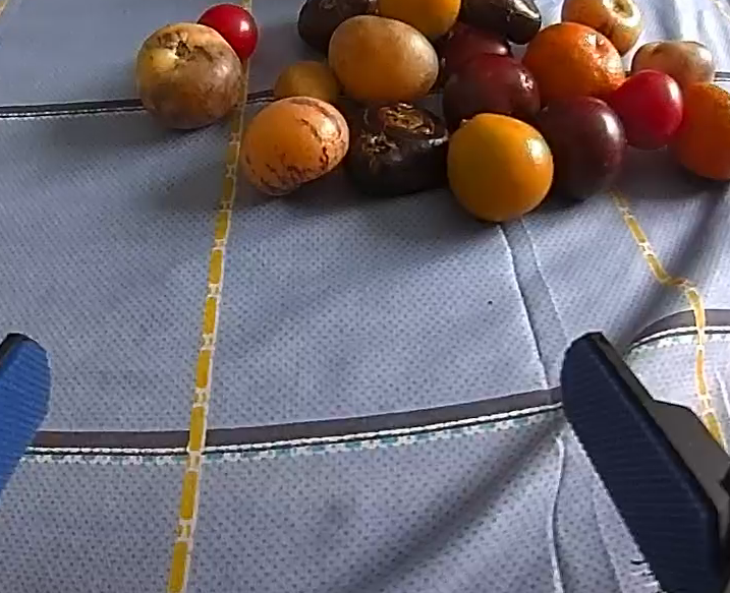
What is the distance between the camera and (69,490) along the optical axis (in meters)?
0.16

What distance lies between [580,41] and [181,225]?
0.18 metres

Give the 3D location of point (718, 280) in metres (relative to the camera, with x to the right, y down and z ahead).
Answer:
(0.122, 0.000, 0.193)

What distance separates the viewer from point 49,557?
0.14 metres

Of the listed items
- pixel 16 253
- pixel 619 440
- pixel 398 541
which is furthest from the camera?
pixel 16 253

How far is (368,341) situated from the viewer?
193 millimetres

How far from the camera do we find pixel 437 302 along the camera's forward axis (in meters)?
0.20

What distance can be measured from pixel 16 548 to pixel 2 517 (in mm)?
11

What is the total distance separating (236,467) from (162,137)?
0.497ft

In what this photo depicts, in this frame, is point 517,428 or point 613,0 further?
point 613,0

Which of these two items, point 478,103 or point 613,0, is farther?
point 613,0

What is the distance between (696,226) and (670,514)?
188 mm

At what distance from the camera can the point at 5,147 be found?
0.24 m

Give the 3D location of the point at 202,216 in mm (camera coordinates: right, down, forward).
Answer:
(-60, -29, 225)

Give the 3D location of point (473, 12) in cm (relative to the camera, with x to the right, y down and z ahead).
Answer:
(5.1, -12.4, 25.5)

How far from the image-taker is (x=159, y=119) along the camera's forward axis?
0.24 m

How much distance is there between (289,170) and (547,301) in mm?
100

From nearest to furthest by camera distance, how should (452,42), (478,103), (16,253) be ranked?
(16,253), (478,103), (452,42)

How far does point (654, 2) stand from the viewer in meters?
0.34

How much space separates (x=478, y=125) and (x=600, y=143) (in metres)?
0.05

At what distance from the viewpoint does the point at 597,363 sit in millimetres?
103

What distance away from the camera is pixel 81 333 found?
0.19 metres
